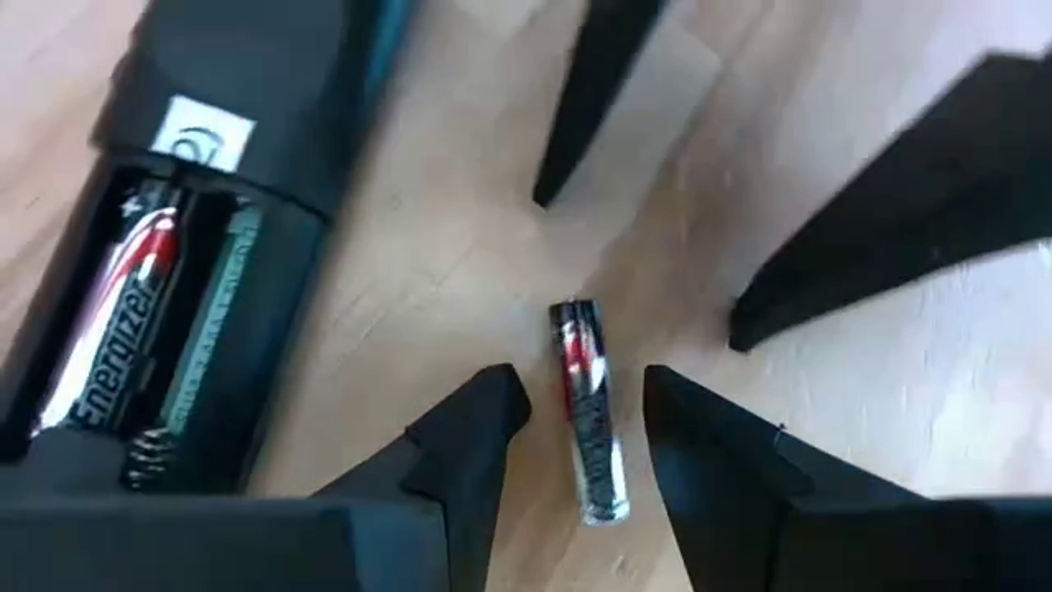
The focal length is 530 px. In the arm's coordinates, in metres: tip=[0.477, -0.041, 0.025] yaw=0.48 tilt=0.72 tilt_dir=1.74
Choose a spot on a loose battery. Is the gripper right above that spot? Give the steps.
Loose battery: pixel (585, 410)
Where the gripper would land: (579, 392)
Offset right in the picture ≈ 0.000 m
Offset up in the picture ≈ -0.004 m
Picture right, in the arm's axes = (cos(yaw), sin(yaw)) = (cos(0.48), sin(0.48)) = (0.887, 0.462)
Picture up, in the arm's axes = (-sin(yaw), cos(yaw)) = (-0.462, 0.887)
Move = offset right · picture right + offset up · picture up = 0.000 · (0.887, 0.462) + (-0.004) · (-0.462, 0.887) = (0.002, -0.004) m
New position = tip + move = (0.477, -0.041) + (0.002, -0.004) = (0.479, -0.045) m
Distance to move = √(0.002² + (-0.004)²) = 0.004 m
Lined up (within 0.02 m)? 0.004 < 0.02, so yes
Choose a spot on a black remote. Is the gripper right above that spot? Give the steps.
Black remote: pixel (198, 247)
Where the gripper would land: (579, 392)
Offset right in the picture ≈ -0.067 m
Offset up in the picture ≈ 0.016 m
Picture right, in the arm's axes = (cos(yaw), sin(yaw)) = (cos(0.48), sin(0.48)) = (0.887, 0.462)
Picture up, in the arm's axes = (-sin(yaw), cos(yaw)) = (-0.462, 0.887)
Move = offset right · picture right + offset up · picture up = -0.067 · (0.887, 0.462) + 0.016 · (-0.462, 0.887) = (-0.067, -0.017) m
New position = tip + move = (0.477, -0.041) + (-0.067, -0.017) = (0.410, -0.058) m
Distance to move = √((-0.067)² + (-0.017)²) = 0.069 m
Lined up (within 0.02 m)? 0.069 ≥ 0.02, so no
